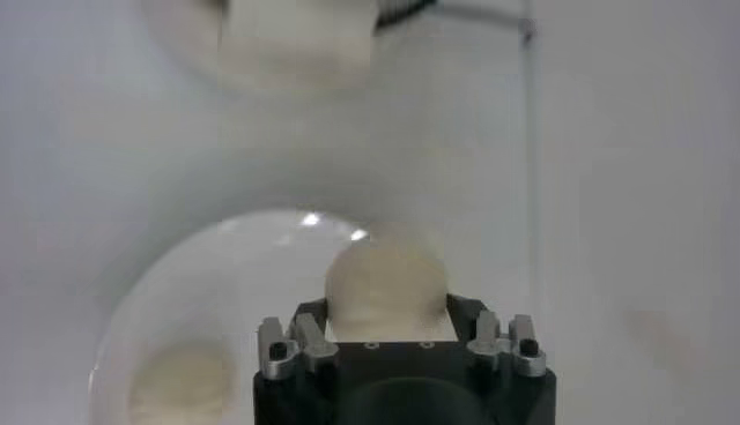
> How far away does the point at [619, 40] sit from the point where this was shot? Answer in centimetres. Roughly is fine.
Looks like 53 cm.
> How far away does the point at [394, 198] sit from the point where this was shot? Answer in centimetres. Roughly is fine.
Looks like 41 cm.
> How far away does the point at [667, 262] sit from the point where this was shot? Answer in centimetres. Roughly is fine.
Looks like 54 cm.
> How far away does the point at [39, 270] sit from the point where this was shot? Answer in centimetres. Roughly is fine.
Looks like 31 cm.
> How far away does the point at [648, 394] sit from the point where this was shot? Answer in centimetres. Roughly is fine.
Looks like 51 cm.
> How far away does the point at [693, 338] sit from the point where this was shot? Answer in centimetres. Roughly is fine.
Looks like 54 cm.
